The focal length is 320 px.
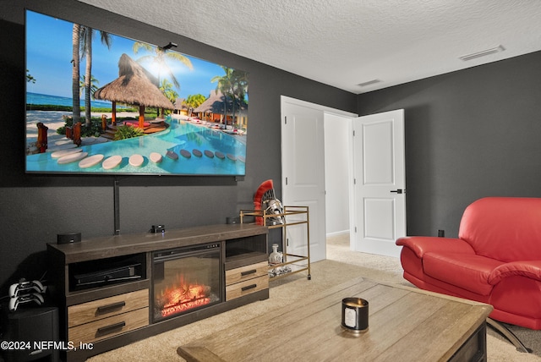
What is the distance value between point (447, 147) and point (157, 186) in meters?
3.76

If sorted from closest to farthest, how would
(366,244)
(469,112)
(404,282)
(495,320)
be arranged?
(495,320)
(404,282)
(469,112)
(366,244)

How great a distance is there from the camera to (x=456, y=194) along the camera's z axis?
4.24 meters

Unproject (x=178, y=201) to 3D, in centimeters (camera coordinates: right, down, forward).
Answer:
(-87, 20, 303)

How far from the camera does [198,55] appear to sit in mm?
3289

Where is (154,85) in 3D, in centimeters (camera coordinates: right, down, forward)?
(-99, -82, 271)

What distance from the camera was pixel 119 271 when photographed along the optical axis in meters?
2.13

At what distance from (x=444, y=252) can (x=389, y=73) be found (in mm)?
2580

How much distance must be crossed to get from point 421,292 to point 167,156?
7.24 ft

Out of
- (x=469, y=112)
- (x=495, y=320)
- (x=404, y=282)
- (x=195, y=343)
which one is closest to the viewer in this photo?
(x=195, y=343)

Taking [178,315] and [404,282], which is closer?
[178,315]

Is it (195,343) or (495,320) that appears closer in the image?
(195,343)

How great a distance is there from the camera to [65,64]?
2.24 metres

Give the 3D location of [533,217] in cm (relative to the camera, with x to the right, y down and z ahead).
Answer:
(222, 31, 268)

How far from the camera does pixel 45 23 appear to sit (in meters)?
2.12

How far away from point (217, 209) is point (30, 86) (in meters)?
1.85

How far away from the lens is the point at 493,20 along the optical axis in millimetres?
2893

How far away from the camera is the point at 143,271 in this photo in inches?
87.7

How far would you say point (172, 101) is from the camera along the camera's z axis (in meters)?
2.84

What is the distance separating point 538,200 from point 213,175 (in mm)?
2947

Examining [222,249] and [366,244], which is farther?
[366,244]

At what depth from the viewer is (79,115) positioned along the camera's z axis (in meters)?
2.32

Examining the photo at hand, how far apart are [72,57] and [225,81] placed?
1355 millimetres
